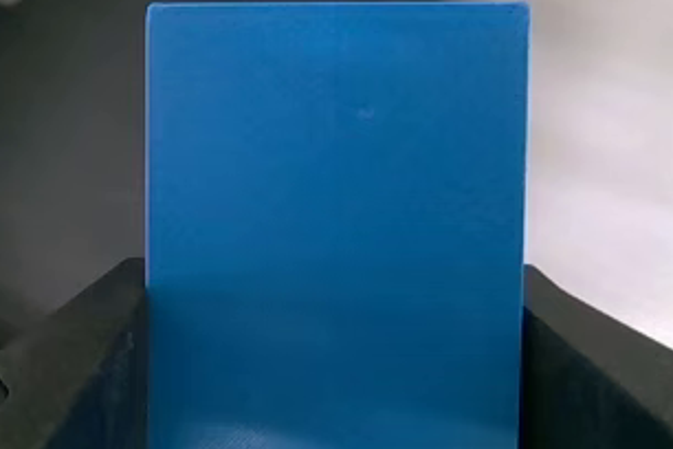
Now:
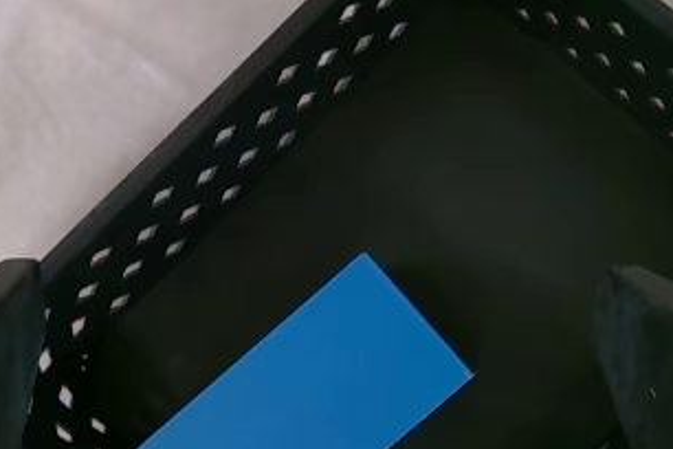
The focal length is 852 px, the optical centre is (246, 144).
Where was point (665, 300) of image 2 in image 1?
on the gripper
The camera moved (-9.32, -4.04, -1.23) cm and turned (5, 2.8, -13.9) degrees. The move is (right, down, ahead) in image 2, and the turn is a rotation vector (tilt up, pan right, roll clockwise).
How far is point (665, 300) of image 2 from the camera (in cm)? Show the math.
In image 1: it moves with the camera, so can't triangulate
Estimated depth ≈ 9.1 cm
